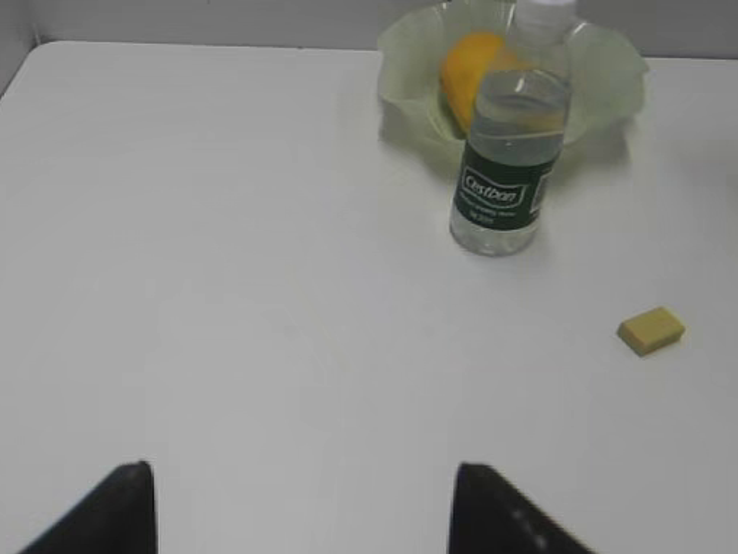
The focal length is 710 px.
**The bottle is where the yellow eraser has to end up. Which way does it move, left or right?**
Left.

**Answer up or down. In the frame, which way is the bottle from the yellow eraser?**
Up.

